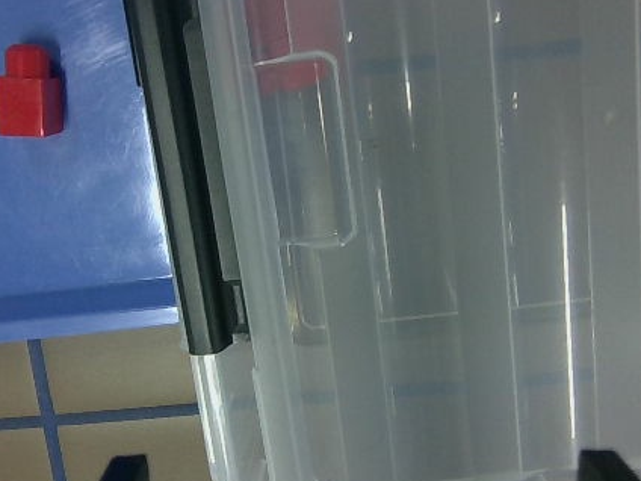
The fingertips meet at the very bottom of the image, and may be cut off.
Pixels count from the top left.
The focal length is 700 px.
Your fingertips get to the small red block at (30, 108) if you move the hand 18.8 centimetres left, 9.3 centimetres up and 29.5 centimetres forward.
